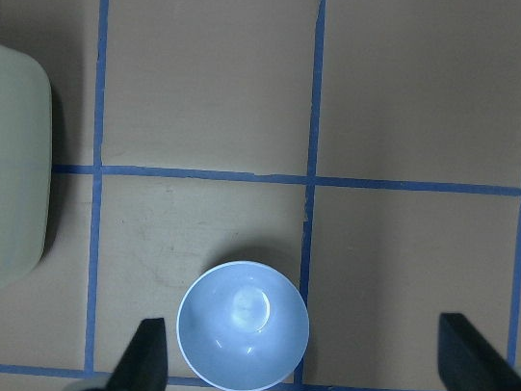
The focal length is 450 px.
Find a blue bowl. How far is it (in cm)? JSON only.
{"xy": [241, 320], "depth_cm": 50.8}
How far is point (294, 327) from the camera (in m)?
0.48
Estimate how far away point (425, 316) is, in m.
0.51
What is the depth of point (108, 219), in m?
0.51
